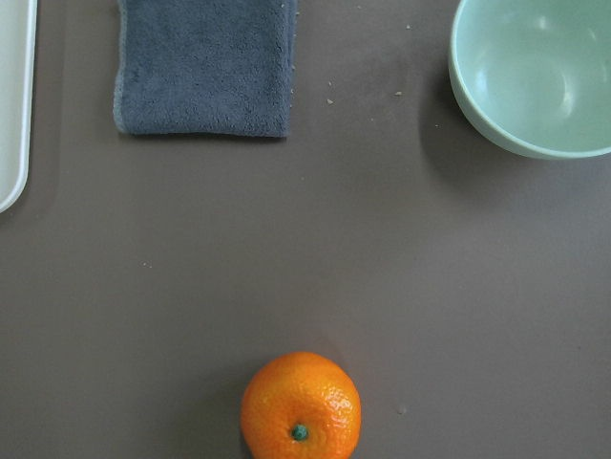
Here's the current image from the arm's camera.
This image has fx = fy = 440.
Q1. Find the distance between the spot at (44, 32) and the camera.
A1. I'd estimate 33 cm.

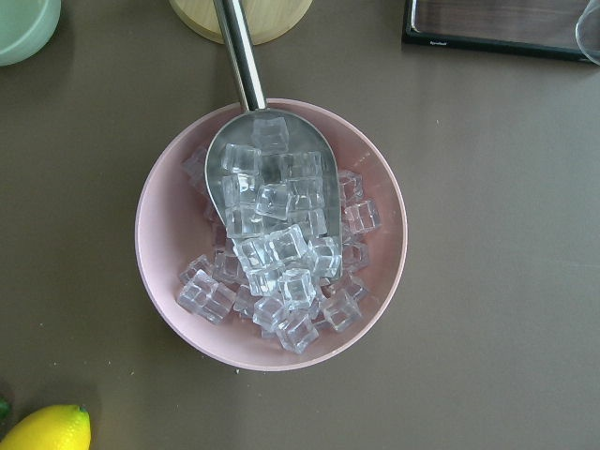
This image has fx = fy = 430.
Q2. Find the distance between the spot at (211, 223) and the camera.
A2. I'd estimate 39 cm.

